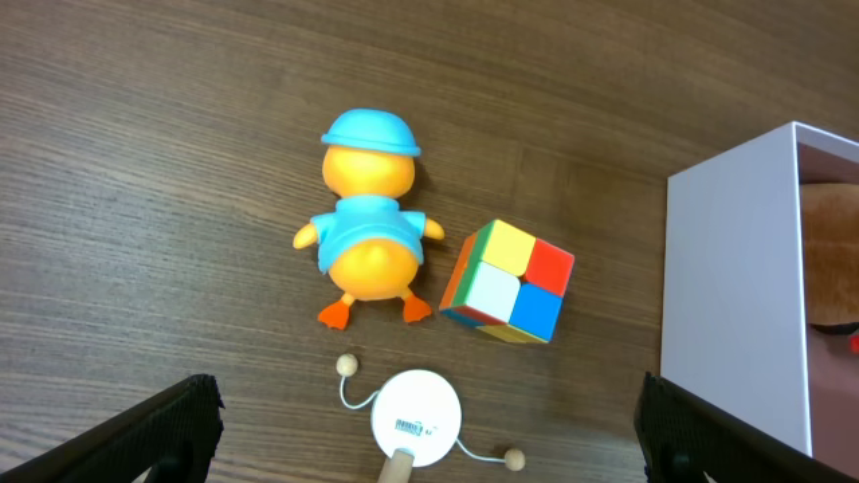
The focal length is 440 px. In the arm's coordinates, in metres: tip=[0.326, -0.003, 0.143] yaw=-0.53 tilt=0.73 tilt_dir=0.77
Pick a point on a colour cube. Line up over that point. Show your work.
Colour cube: at (505, 290)
Spot straight below the gripper: (362, 366)
Error right in the image ≈ 0.065 m
Error up in the image ≈ 0.039 m
Image right, in the arm's axes = (cos(yaw), sin(yaw)) = (cos(-0.53), sin(-0.53)) = (0.863, -0.506)
Image up, in the arm's axes = (-sin(yaw), cos(yaw)) = (0.506, 0.863)
Move = error right * image right + error up * image up = 0.065 * (0.863, -0.506) + 0.039 * (0.506, 0.863) = (0.076, 0.001) m
Goal = tip + move = (0.326, -0.003) + (0.076, 0.001) = (0.402, -0.002) m
Distance to move = sqrt(0.076^2 + 0.001^2) = 0.076 m
Lined up already (within 0.02 m)? 0.076 >= 0.02, so no
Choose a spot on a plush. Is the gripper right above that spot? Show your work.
Plush: at (830, 200)
Spot straight below the gripper: (362, 366)
Error right in the image ≈ 0.267 m
Error up in the image ≈ 0.100 m
Image right, in the arm's axes = (cos(yaw), sin(yaw)) = (cos(-0.53), sin(-0.53)) = (0.863, -0.506)
Image up, in the arm's axes = (-sin(yaw), cos(yaw)) = (0.506, 0.863)
Move = error right * image right + error up * image up = 0.267 * (0.863, -0.506) + 0.100 * (0.506, 0.863) = (0.281, -0.049) m
Goal = tip + move = (0.326, -0.003) + (0.281, -0.049) = (0.607, -0.052) m
Distance to move = sqrt(0.281^2 + (-0.049)^2) = 0.285 m
Lined up (within 0.02 m)? 0.285 >= 0.02, so no
